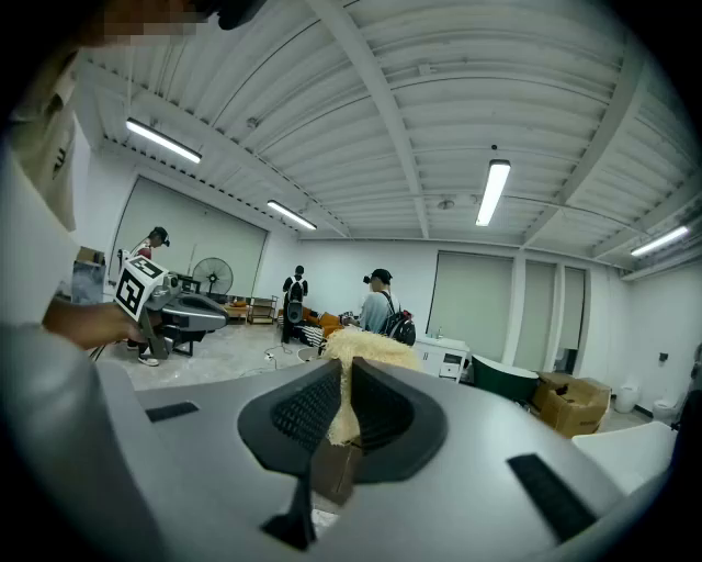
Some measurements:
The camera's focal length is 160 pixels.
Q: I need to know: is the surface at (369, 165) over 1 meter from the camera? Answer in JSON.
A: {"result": true}
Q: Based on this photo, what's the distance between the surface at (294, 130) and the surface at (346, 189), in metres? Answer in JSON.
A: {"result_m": 1.22}
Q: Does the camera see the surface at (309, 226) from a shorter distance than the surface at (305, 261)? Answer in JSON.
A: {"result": true}
